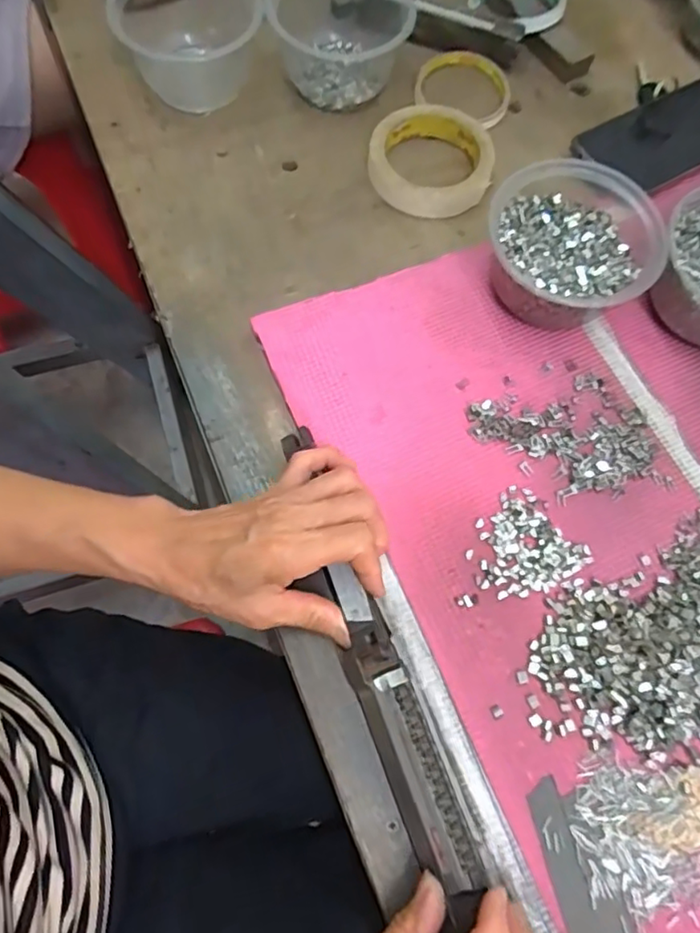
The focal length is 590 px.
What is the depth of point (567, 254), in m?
0.386
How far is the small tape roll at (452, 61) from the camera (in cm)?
52.7
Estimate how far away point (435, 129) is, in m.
0.465
